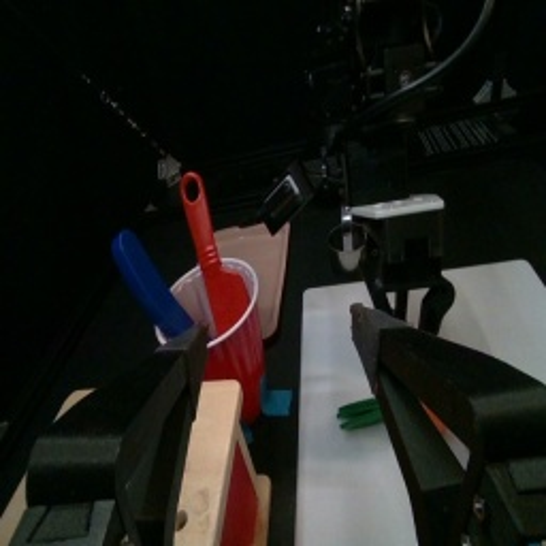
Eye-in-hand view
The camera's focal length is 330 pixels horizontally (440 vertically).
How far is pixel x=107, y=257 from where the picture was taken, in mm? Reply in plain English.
In this image, the depth of pixel x=107, y=257 is roughly 597 millimetres.

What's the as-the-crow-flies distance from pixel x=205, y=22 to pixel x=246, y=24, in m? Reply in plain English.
The vector from pixel x=205, y=22 to pixel x=246, y=24 has a length of 0.085 metres.

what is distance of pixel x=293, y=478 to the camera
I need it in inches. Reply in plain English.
Seen from the camera, pixel x=293, y=478 lies at a depth of 11.6 inches.

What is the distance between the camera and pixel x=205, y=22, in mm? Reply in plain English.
The camera is separated from pixel x=205, y=22 by 688 millimetres.

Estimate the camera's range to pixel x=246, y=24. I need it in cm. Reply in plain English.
Relative to the camera, pixel x=246, y=24 sits at a depth of 68.4 centimetres.

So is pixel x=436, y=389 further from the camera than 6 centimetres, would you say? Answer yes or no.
yes

